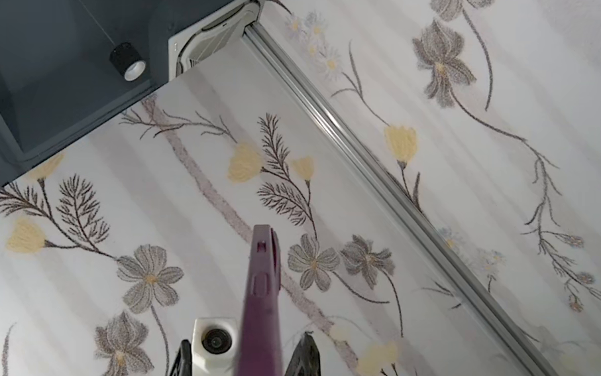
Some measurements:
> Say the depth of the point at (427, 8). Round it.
0.66 m.
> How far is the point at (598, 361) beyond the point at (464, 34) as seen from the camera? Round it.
0.13 m.
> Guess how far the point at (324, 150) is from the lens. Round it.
0.91 m.
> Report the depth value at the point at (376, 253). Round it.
0.87 m.
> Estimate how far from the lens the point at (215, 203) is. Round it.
0.81 m.
